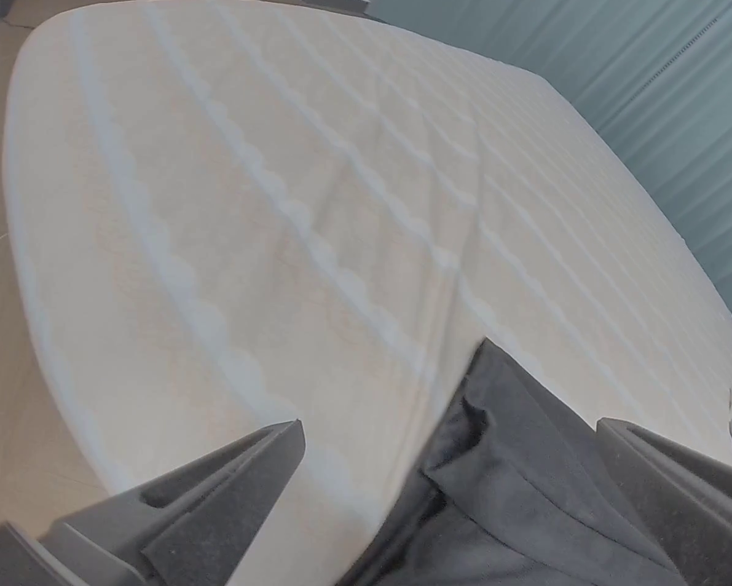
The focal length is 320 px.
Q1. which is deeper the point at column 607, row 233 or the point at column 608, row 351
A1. The point at column 607, row 233.

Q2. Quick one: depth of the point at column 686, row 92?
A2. 732 mm.

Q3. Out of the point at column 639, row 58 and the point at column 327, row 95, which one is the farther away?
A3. The point at column 639, row 58.

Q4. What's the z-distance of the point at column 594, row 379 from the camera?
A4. 237 mm.

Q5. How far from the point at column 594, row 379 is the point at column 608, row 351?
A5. 55 mm.

